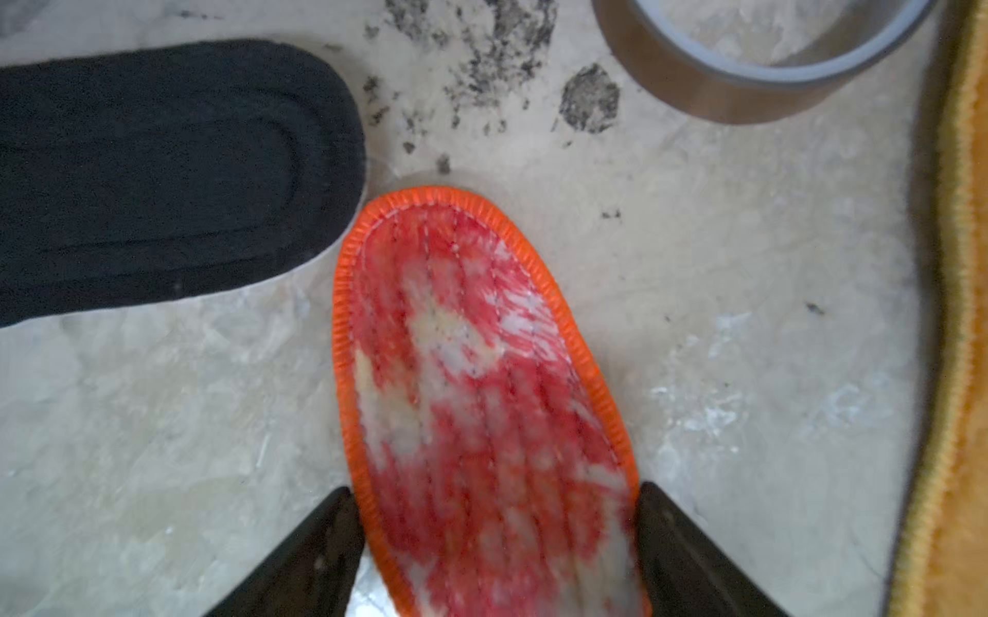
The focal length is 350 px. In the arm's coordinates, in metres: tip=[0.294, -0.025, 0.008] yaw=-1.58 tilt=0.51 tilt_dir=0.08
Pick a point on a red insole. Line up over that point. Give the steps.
Red insole: at (470, 347)
Spot straight below the gripper: (494, 505)
Gap right in the picture ≈ -0.006 m
Gap up in the picture ≈ 0.041 m
Picture right, in the arm's axes = (cos(yaw), sin(yaw)) = (cos(-1.58), sin(-1.58)) = (-0.009, -1.000)
Picture up, in the arm's axes = (-sin(yaw), cos(yaw)) = (1.000, -0.009)
Move = gap right × picture right + gap up × picture up = -0.006 × (-0.009, -1.000) + 0.041 × (1.000, -0.009) = (0.041, 0.006) m
Goal = tip + move = (0.294, -0.025) + (0.041, 0.006) = (0.335, -0.019) m
Distance to move = √(0.041² + 0.006²) = 0.041 m
Already lined up (within 0.02 m)? 0.041 ≥ 0.02, so no
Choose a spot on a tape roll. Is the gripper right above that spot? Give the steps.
Tape roll: at (748, 91)
Spot straight below the gripper: (494, 505)
Gap right in the picture ≈ 0.065 m
Gap up in the picture ≈ 0.103 m
Picture right, in the arm's axes = (cos(yaw), sin(yaw)) = (cos(-1.58), sin(-1.58)) = (-0.009, -1.000)
Picture up, in the arm's axes = (-sin(yaw), cos(yaw)) = (1.000, -0.009)
Move = gap right × picture right + gap up × picture up = 0.065 × (-0.009, -1.000) + 0.103 × (1.000, -0.009) = (0.102, -0.066) m
Goal = tip + move = (0.294, -0.025) + (0.102, -0.066) = (0.396, -0.091) m
Distance to move = √(0.102² + (-0.066)²) = 0.121 m
Lined up (within 0.02 m)? 0.121 ≥ 0.02, so no
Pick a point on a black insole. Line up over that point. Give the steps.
Black insole: at (161, 161)
Spot straight below the gripper: (494, 505)
Gap right in the picture ≈ -0.096 m
Gap up in the picture ≈ 0.089 m
Picture right, in the arm's axes = (cos(yaw), sin(yaw)) = (cos(-1.58), sin(-1.58)) = (-0.009, -1.000)
Picture up, in the arm's axes = (-sin(yaw), cos(yaw)) = (1.000, -0.009)
Move = gap right × picture right + gap up × picture up = -0.096 × (-0.009, -1.000) + 0.089 × (1.000, -0.009) = (0.090, 0.095) m
Goal = tip + move = (0.294, -0.025) + (0.090, 0.095) = (0.384, 0.070) m
Distance to move = √(0.090² + 0.095²) = 0.131 m
Already lined up (within 0.02 m)? 0.131 ≥ 0.02, so no
